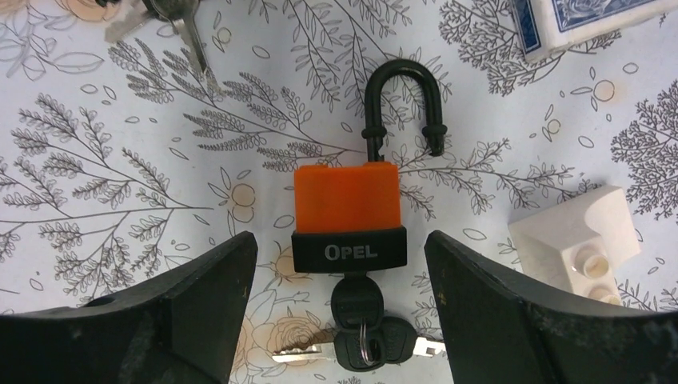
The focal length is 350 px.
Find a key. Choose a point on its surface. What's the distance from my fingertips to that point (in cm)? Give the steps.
Where the fingertips would meet: at (340, 238), depth: about 14.9 cm
Key: at (356, 302), depth: about 14.7 cm
Ahead = object depth - fingertip depth = 14.7 - 14.9 = -0.2 cm
Right of the fingertips: about 0.7 cm
Down from the fingertips: about 2.7 cm
Total distance = sqrt(ahead^2 + right^2 + down^2) = sqrt((-0.2)^2 + 0.7^2 + 2.7^2) = 2.8 cm
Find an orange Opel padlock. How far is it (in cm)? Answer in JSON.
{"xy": [349, 238], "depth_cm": 13.4}
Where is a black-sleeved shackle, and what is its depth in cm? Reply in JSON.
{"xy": [401, 67], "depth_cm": 14.2}
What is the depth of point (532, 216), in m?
0.15
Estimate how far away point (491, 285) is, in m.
0.09
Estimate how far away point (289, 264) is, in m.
0.16
